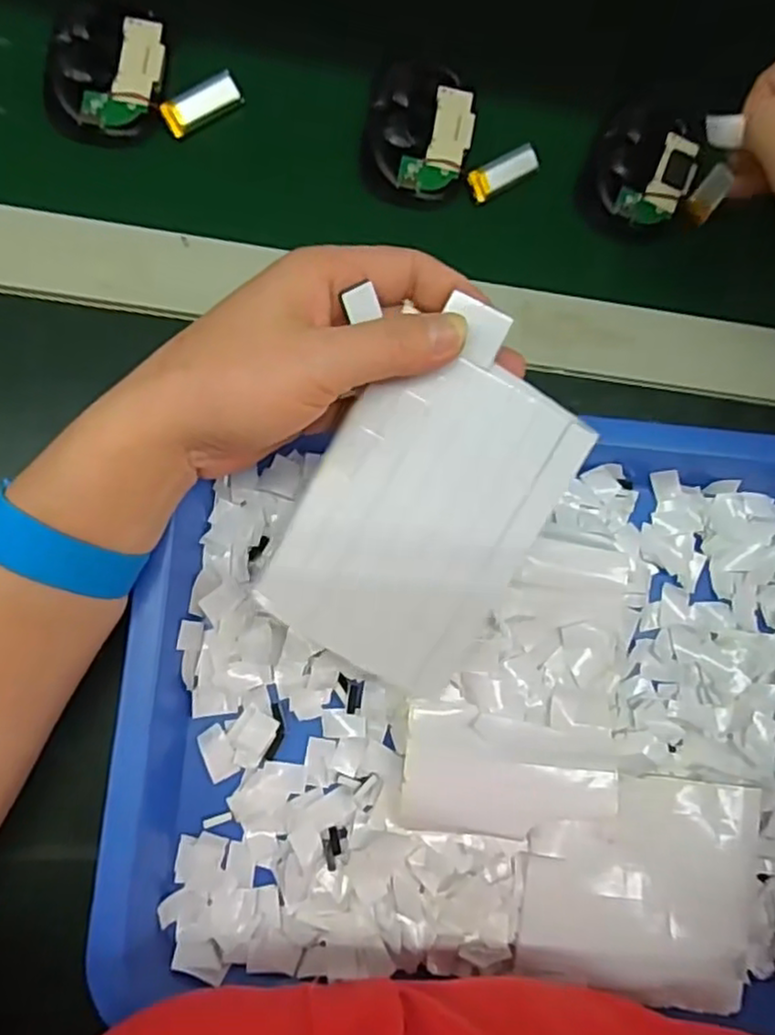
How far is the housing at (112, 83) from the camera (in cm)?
34.6
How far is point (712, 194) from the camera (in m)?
0.37
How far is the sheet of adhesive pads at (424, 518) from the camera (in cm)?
26.9
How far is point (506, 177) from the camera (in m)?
0.36
